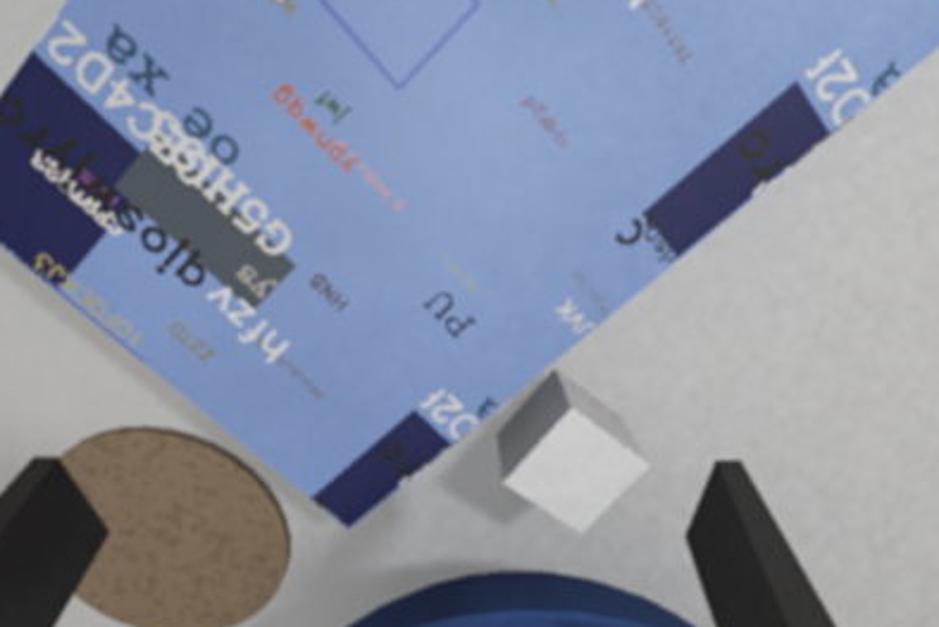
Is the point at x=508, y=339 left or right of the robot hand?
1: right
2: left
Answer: 1: right
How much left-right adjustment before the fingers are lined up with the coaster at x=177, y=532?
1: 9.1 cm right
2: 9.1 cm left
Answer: 2: 9.1 cm left
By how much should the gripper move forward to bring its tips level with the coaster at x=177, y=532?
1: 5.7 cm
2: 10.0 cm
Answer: 1: 5.7 cm
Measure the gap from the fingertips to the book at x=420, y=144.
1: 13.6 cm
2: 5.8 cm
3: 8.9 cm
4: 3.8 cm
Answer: 3: 8.9 cm
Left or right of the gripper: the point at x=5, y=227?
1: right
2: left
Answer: 2: left
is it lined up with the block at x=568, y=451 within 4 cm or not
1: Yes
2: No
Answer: 2: No
